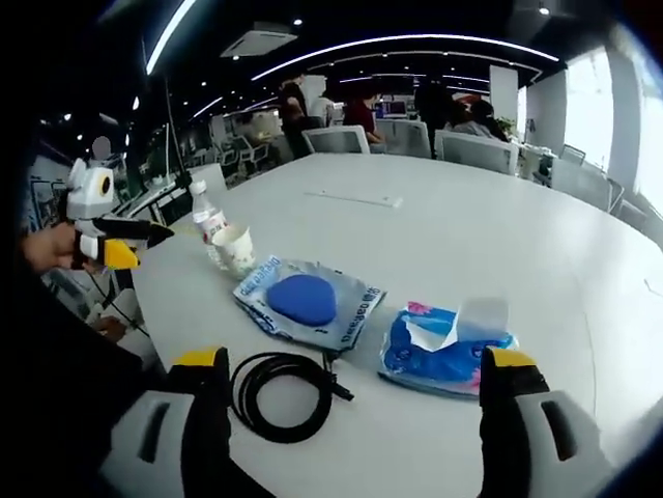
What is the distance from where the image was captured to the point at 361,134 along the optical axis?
3.678ft

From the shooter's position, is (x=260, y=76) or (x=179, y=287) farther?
(x=260, y=76)

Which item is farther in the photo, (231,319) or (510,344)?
(231,319)

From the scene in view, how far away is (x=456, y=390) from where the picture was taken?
0.588 ft

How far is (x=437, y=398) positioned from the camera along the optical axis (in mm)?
188

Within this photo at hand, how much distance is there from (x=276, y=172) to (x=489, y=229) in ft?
3.161

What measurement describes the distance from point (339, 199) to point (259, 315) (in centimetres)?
43.0

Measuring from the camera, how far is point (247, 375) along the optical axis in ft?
0.710

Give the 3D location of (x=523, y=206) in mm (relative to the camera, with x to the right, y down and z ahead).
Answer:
(575, -152, 543)

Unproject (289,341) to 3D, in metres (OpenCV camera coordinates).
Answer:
(-0.080, 0.119, 0.268)

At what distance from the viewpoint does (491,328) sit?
176mm

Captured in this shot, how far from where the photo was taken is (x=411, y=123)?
1.295 meters

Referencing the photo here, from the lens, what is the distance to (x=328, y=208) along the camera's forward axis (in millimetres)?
589

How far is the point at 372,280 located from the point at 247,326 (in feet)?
0.691

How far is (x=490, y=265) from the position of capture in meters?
0.350

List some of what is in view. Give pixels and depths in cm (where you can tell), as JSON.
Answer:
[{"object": "pouch", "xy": [308, 302], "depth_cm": 30.4}, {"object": "tissue pack", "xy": [447, 347]}, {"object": "flat strip", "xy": [358, 198], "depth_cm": 62.2}, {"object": "cup", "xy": [235, 249], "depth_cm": 32.6}, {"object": "cable", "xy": [285, 393]}, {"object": "bottle", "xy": [208, 223], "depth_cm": 33.3}]

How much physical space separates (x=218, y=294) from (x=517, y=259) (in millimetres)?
588

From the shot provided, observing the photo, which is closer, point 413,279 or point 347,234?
point 413,279
